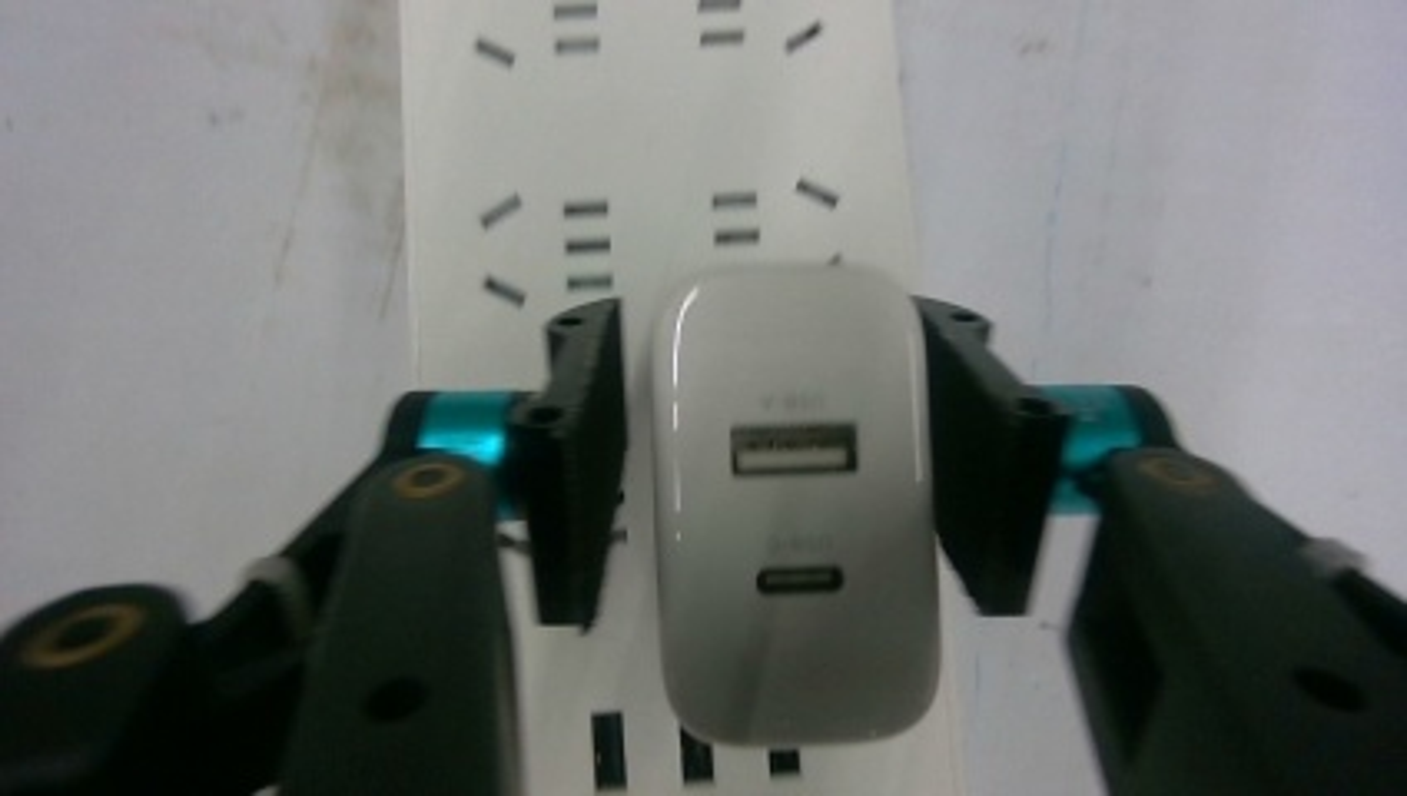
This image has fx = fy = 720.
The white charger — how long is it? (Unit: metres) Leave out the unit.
0.057
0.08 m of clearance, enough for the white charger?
yes
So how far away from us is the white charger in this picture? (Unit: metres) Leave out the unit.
0.088
